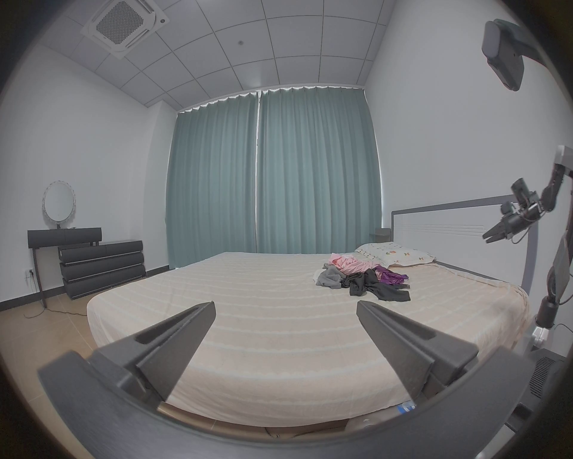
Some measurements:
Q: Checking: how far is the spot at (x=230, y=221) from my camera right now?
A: 207.5 centimeters
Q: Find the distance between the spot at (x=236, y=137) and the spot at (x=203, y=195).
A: 100.0 centimeters
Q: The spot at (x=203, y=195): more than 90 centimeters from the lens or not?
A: yep
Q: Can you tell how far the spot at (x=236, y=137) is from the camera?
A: 202.6 centimeters
